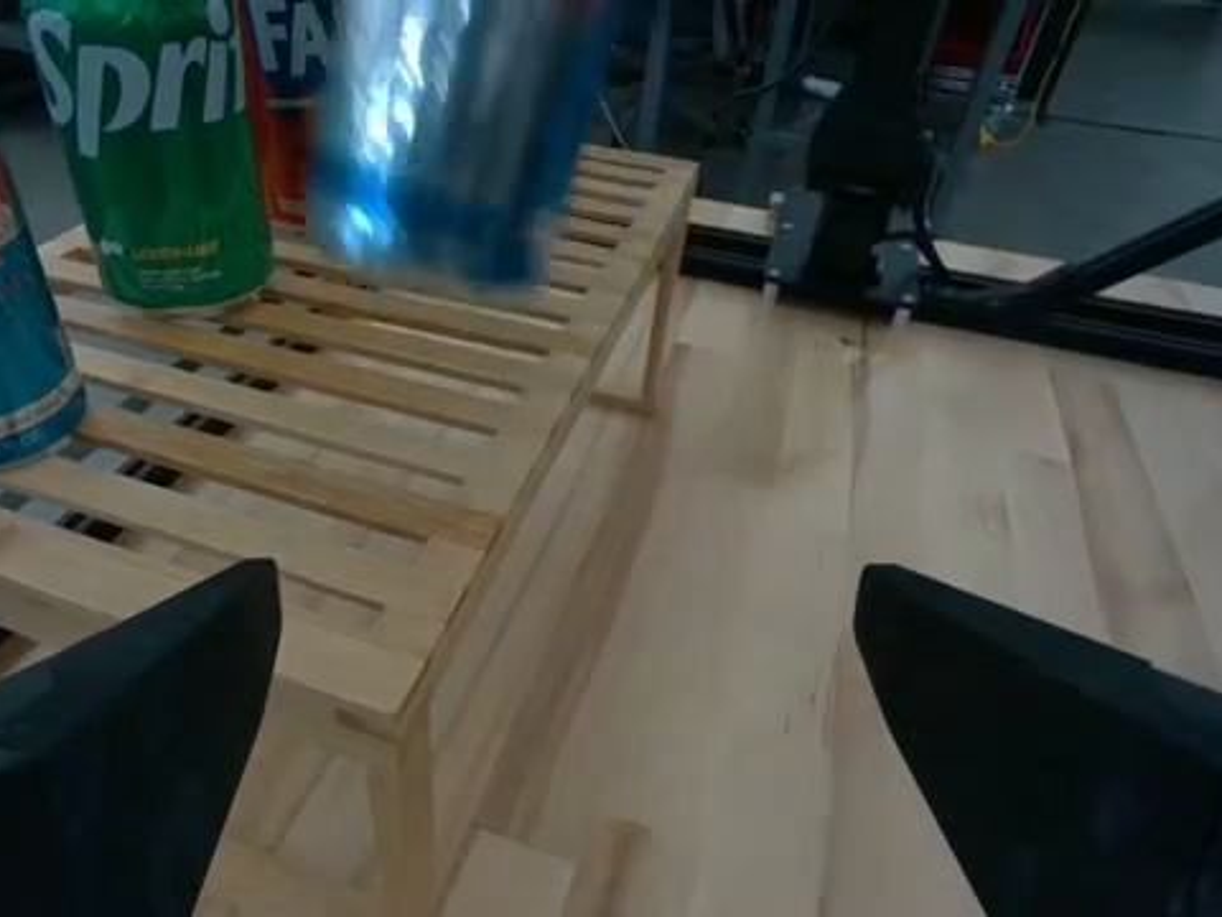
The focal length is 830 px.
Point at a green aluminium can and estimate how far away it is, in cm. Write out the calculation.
Position in the image: (138, 59)
Opposite edges: (69, 163), (250, 137)
Size in pixels = sqrt((250 - 69)^2 + (163 - 137)^2) = 183 px
Actual size: about 5.9 cm
Depth = focal length * actual size / size in pixels = 830 * 5.9 / 183 = 26.8 cm
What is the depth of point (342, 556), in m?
0.221
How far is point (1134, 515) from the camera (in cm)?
50.7
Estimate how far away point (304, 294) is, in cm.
33.2
